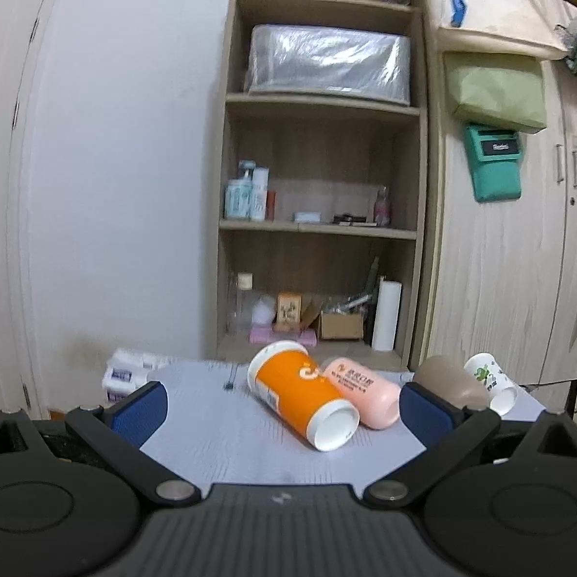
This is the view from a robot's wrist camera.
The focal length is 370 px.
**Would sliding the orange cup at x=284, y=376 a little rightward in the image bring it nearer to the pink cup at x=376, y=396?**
yes

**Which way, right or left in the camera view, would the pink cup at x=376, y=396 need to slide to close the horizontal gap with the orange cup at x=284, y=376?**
left

